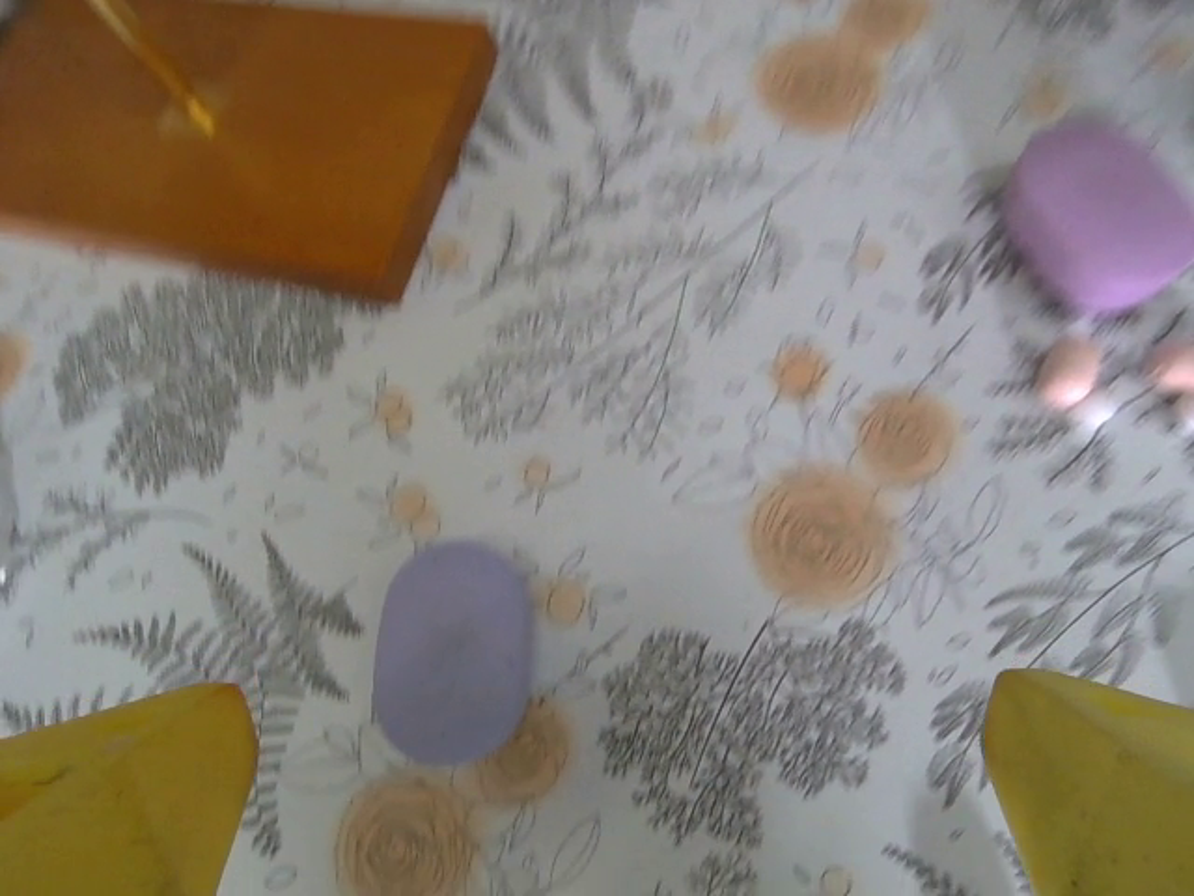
### Can you estimate how wide the periwinkle case at pixel (452, 650) actually is? (in cm) Leave out the unit.
4.2

### Please give distance of the lilac-pink case at pixel (1105, 213) from the periwinkle case at pixel (452, 650). (in cm) Leave out the unit.
22.4

### From this vantage point, how far off is the periwinkle case at pixel (452, 650)? (in cm) Leave out the unit.
19.3

